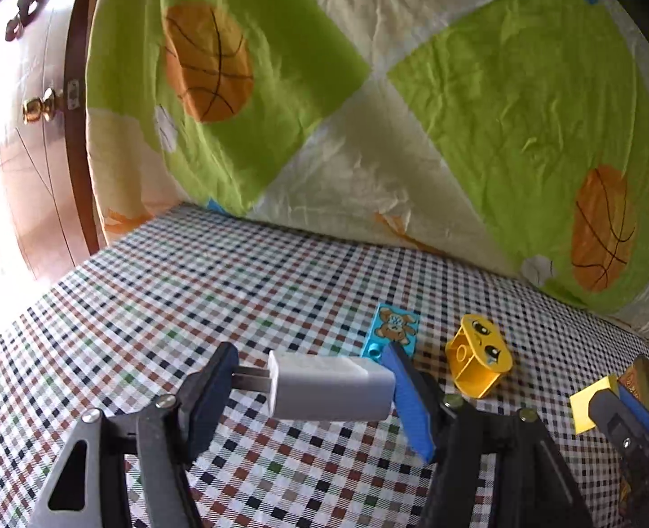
What distance separates the white plug-in charger at (331, 390) from point (110, 276) in mm? Leave out the unit.
Answer:
258
The white plug-in charger at (331, 390) or the checked bedsheet at (138, 293), which one's closer?
Answer:
white plug-in charger
Estimate the distance between the camera and point (110, 276). (Unit: mm) Leave out the unit.
Answer:
218
Tell me by how much point (213, 270) is farther from the camera than point (495, 356). (Unit: mm) Leave out the unit.
Answer:
89
Camera distance of point (338, 117) in mm? Leave out the unit.
Answer:
255
